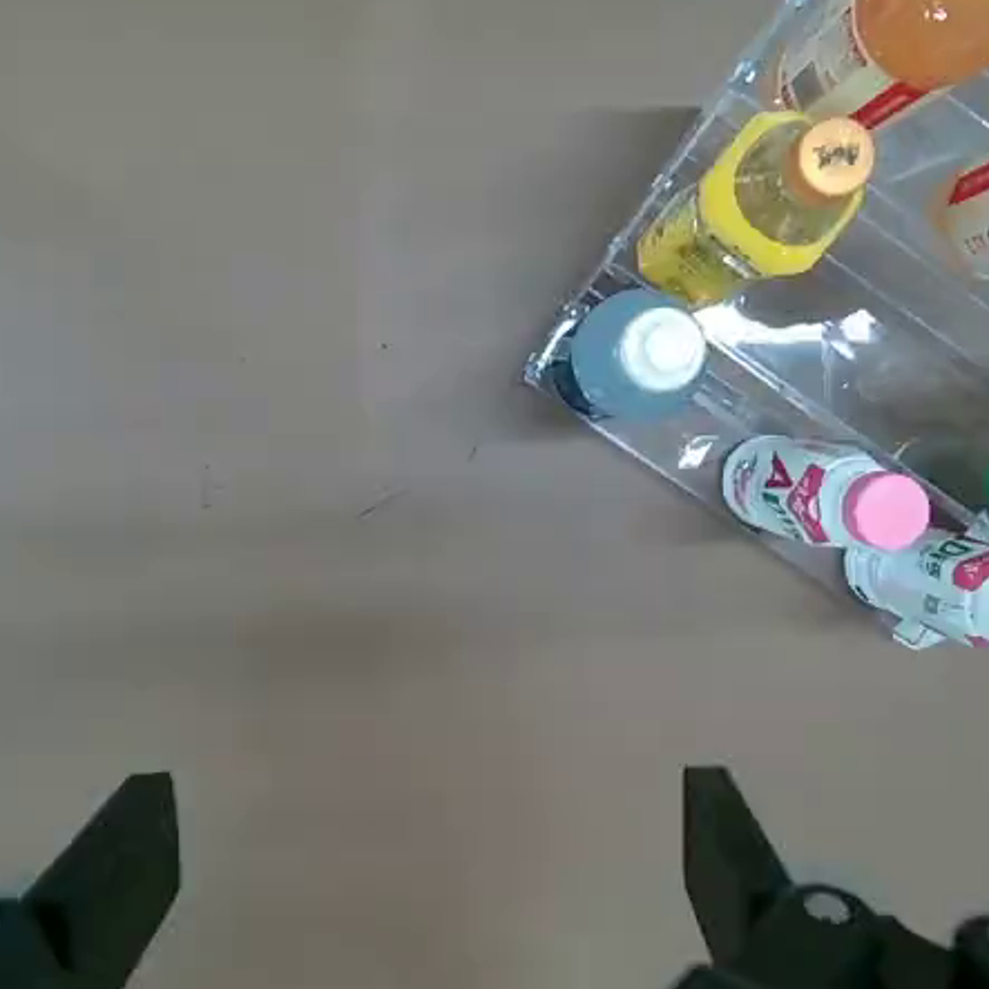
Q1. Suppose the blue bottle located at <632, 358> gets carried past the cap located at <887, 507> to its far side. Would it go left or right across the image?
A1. right

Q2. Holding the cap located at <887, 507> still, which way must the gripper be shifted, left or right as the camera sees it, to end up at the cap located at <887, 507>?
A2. right

